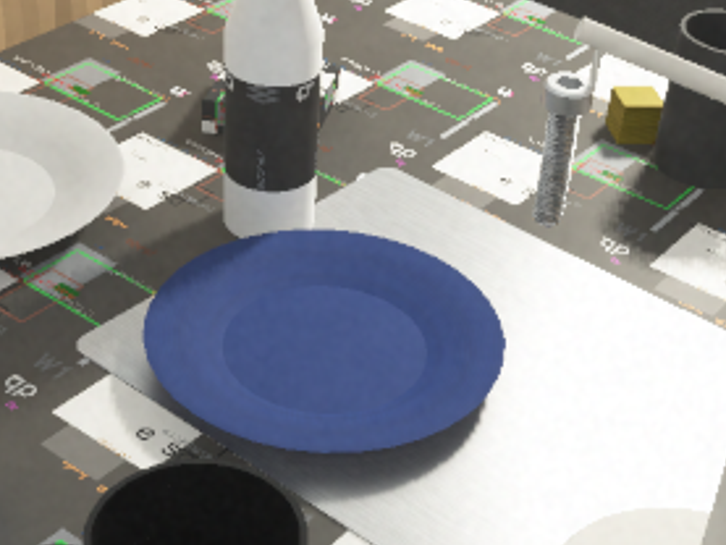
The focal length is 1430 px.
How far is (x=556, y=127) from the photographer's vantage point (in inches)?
20.74

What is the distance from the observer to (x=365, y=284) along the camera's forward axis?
89.6 centimetres

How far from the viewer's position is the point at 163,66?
3.696 feet

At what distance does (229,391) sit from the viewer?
2.626ft

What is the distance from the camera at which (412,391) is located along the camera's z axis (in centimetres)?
81.5

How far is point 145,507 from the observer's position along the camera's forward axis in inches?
24.17

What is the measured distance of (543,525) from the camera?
2.435ft

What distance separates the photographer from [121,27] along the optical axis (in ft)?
3.859

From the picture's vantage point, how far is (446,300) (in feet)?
2.882
